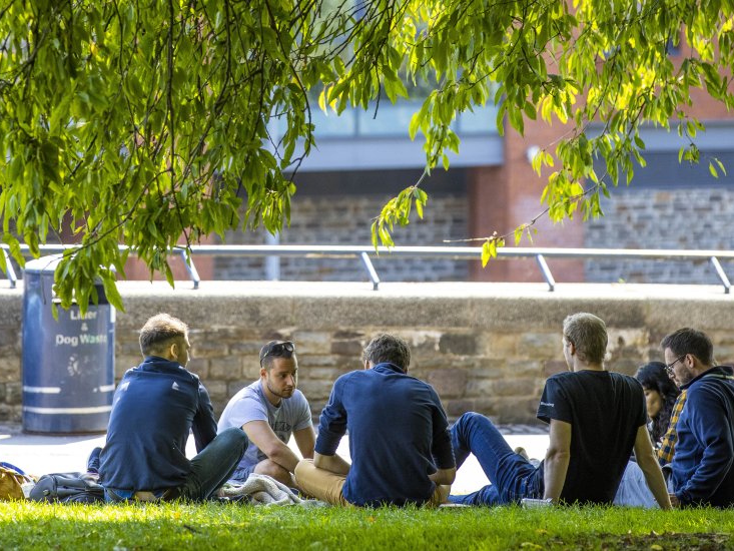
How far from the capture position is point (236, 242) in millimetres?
47192

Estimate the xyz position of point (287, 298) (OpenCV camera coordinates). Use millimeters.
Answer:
(-677, 193, 20696)

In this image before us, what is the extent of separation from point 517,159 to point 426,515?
1427 inches

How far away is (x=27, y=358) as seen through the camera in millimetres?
19079

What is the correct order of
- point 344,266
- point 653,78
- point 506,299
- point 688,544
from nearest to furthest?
point 688,544 < point 653,78 < point 506,299 < point 344,266

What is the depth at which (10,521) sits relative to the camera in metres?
10.5

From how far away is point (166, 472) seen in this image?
40.6 ft

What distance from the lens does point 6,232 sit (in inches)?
335

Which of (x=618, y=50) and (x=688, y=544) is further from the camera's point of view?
(x=618, y=50)

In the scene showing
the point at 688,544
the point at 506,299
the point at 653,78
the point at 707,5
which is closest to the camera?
the point at 688,544

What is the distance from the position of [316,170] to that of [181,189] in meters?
38.1

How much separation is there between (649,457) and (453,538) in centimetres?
212

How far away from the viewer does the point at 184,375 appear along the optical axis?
492 inches

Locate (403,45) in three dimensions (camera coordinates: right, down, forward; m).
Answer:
(0.21, -1.32, 13.93)

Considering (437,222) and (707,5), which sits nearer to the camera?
(707,5)

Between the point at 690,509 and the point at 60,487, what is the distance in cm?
341

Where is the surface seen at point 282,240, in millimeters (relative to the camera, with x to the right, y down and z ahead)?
(-1728, -710, 49670)

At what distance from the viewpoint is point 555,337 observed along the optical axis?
21193mm

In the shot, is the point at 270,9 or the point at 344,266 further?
the point at 344,266

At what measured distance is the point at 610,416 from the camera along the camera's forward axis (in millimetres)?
11421

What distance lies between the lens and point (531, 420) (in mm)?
21144

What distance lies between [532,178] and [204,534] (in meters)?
38.0

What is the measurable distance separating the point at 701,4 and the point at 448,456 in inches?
107
